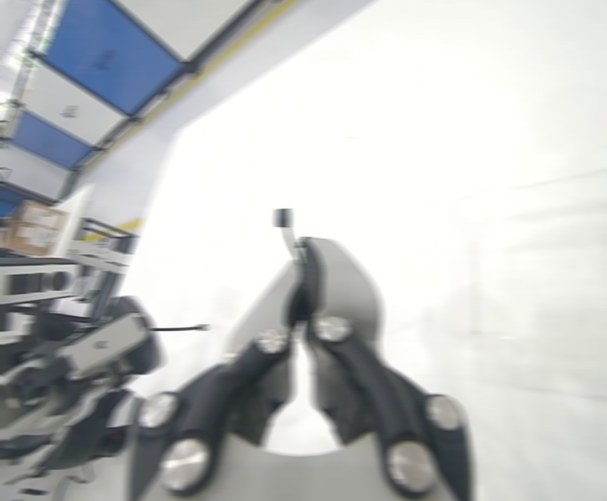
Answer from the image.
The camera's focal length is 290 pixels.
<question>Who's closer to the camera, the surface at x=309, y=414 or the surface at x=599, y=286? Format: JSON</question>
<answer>{"estimate": "surface at x=599, y=286"}</answer>
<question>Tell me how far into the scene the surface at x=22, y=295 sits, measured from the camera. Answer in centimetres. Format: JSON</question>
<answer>{"estimate_cm": 25.0}</answer>
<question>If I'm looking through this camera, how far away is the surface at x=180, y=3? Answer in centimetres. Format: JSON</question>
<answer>{"estimate_cm": 231.2}</answer>
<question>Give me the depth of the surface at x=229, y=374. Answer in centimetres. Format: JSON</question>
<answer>{"estimate_cm": 7.6}</answer>
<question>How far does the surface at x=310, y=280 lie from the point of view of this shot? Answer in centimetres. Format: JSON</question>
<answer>{"estimate_cm": 10.9}</answer>
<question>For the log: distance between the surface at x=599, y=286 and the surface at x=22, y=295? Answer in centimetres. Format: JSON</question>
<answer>{"estimate_cm": 40.6}</answer>
